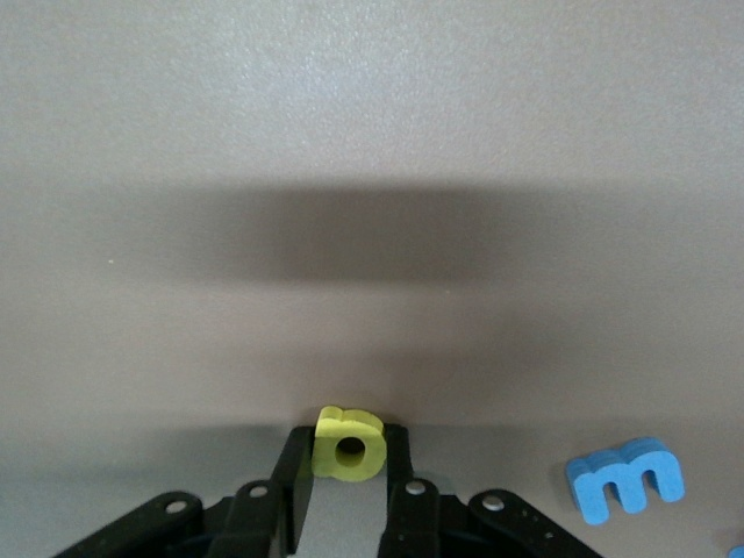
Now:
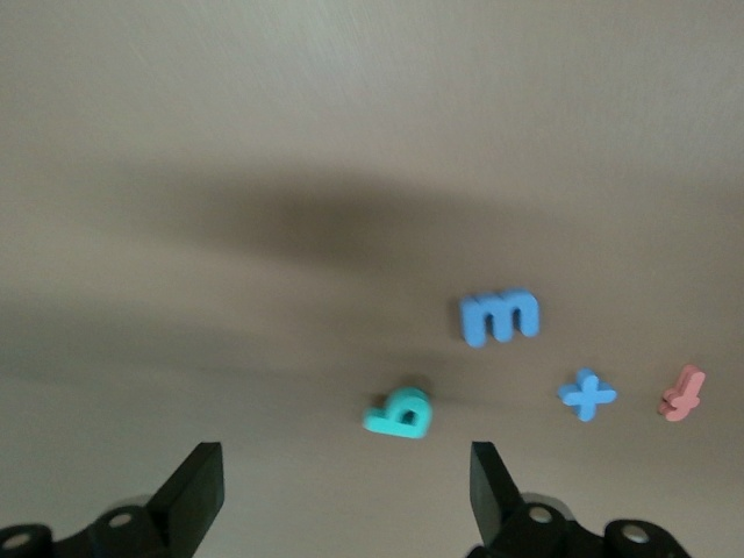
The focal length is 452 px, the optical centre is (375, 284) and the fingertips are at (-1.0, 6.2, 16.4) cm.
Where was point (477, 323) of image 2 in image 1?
[594, 497]
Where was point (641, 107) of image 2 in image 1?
out of view
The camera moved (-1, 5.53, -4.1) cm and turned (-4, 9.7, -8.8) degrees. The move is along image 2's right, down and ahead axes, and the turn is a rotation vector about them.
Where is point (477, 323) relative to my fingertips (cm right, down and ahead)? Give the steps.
In image 1: (594, 497)
Lens distortion: small
With the camera's turn undone = (594, 497) rotated by (4, -9.7, 8.8) degrees = (472, 471)
Parallax in y = 471 - 323 = 148 px
Pixels from centre = 471 - 284 = 187 px
Depth = (focal length * move down - pixels from centre * move ahead) / parallax = (452 * 5.53 - 187 * (-4.1)) / 148 = (2499.56 - (-766.7)) / 148 = 3266.26 / 148 = 22.1 cm
Right of the camera = (x - centre x) * depth / focal length = (477 - 375) * 22.1 / 452 = 5.0 cm
Down from the camera = (y - centre y) * depth / focal length = (323 - 284) * 22.1 / 452 = 1.9 cm
Offset = (right, down, depth) - fingertips = (5.0, 1.9, 22.1) - (-1.0, 6.2, 16.4) = (6.0, -4.3, 5.7) cm
If I closed now, would that point be between the fingertips? no
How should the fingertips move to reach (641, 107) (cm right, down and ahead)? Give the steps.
In image 1: out of view, so can't triangulate
Estimated depth ≈ 19.4 cm
Right of the camera = (x - centre x) * depth / focal length = (641 - 375) * 19.4 / 452 = 11.4 cm
Down from the camera = (y - centre y) * depth / focal length = (107 - 284) * 19.4 / 452 = -7.6 cm
Offset = (right, down, depth) - fingertips = (11.4, -7.6, 19.4) - (-1.0, 6.2, 16.4) = (12.4, -13.8, 3.0) cm
If I closed now, would that point be between the fingertips? no
